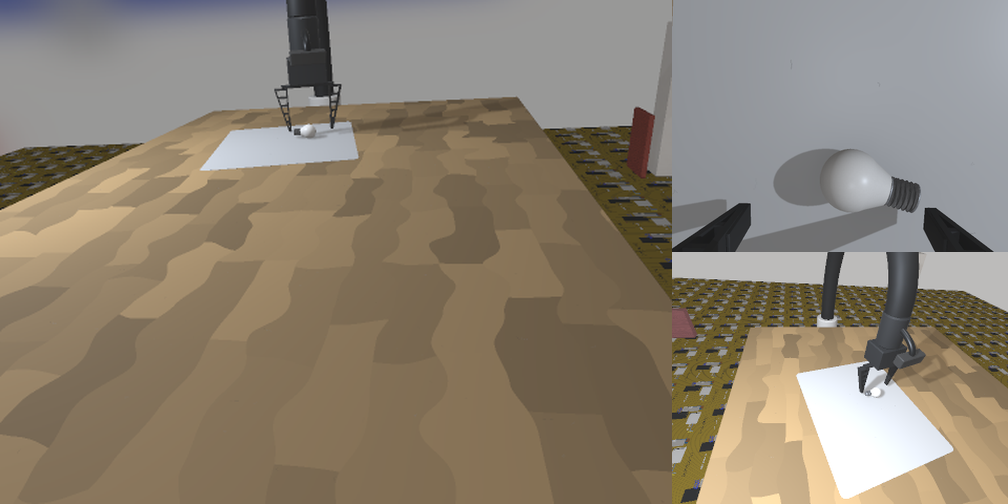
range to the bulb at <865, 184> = 4.9 inches
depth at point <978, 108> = 5.8 inches
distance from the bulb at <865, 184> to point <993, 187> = 2.9 inches
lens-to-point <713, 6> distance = 5.4 inches
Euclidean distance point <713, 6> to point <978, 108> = 5.2 inches
